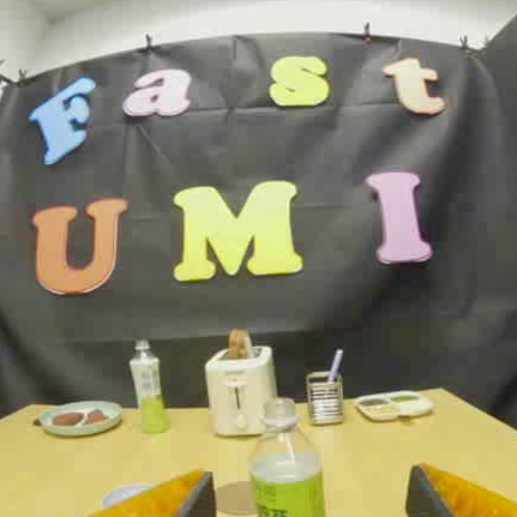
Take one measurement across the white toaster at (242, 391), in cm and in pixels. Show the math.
Physical span ≈ 13.0 cm
Opposite edges: (208, 395), (276, 389)
Span in the image = √((276 − 208)² + (395 − 389)²) = 68 px
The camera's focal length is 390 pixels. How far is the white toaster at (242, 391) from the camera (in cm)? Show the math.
Depth = focal length × physical span ÷ span in the image = 390 × 13.0 ÷ 68 = 74.6 cm
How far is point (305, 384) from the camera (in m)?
1.008
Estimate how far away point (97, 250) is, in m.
0.965
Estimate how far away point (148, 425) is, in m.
0.715
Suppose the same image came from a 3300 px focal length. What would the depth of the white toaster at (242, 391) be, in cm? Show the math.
Depth = focal length × physical span ÷ span in the image = 3300 × 13.0 ÷ 68 = 630.9 cm
